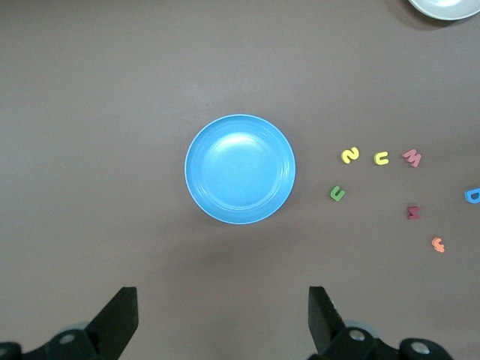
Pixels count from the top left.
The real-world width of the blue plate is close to 198 millimetres.
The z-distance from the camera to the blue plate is 536 millimetres.
